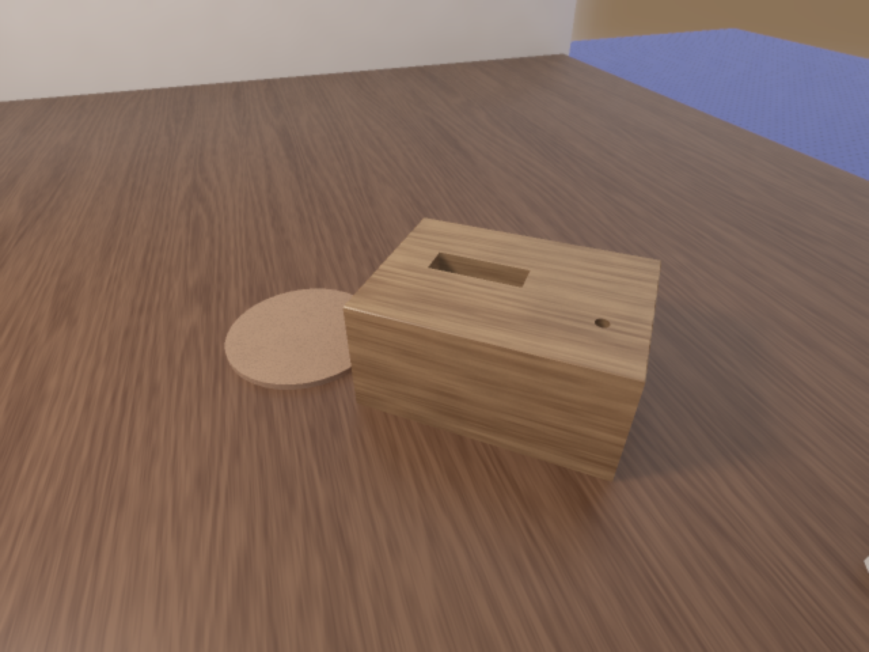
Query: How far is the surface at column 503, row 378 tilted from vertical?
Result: 0 degrees
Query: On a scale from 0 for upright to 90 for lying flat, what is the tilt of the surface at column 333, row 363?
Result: 90 degrees
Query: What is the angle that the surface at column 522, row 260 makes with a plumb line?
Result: 90 degrees
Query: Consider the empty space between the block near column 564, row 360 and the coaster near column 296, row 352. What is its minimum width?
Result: 1.1 cm
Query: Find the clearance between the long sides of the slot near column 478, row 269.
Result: 1.6 cm
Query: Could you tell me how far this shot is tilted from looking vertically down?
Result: 52 degrees
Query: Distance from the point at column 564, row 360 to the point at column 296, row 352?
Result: 16.3 cm
